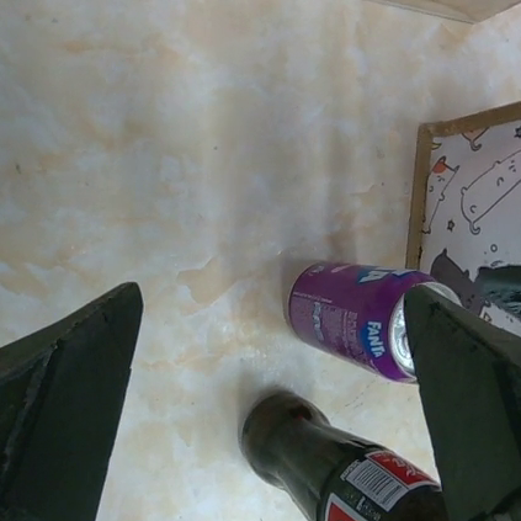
**Question:** tool tip to the purple can located at (x=356, y=318), distance please
a. 221 mm
b. 361 mm
c. 136 mm
d. 589 mm
**Answer:** c.

**Question:** Along the viewing direction, how far away is the dark bottle located at (x=344, y=474)?
a. 241 mm
b. 111 mm
c. 526 mm
**Answer:** a.

**Question:** left/right distance from the fingertips to the dark bottle located at (x=344, y=474)
a. right 37 mm
b. left 37 mm
**Answer:** a.

